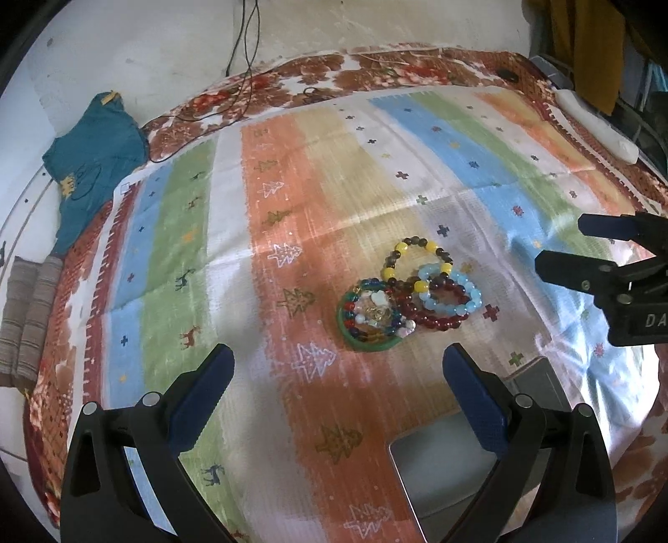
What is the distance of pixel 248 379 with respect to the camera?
225 millimetres

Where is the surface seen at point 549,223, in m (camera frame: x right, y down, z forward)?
(0.322, -0.080, 0.287)

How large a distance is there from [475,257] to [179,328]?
1.199 feet

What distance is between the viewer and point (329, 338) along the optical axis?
0.246 m

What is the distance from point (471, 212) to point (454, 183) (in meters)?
0.060

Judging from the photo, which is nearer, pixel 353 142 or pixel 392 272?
pixel 392 272

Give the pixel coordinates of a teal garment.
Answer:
(92,166)

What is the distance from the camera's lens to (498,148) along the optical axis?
387mm

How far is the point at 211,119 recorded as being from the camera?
22.41 inches

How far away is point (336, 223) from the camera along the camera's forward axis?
32.0cm

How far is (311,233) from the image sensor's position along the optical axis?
31.6cm

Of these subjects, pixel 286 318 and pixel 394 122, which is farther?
pixel 394 122

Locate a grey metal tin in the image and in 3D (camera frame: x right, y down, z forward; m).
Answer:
[451, 472], at (0.073, 0.127, 0.117)

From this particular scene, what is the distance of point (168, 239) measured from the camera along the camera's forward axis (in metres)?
0.347

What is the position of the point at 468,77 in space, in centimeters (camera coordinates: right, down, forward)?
(43.1, -65.7, 58.0)

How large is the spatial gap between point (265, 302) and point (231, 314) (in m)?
0.043

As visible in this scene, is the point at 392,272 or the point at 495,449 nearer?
the point at 495,449

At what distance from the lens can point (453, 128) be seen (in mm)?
428

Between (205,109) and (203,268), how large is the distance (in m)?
0.641
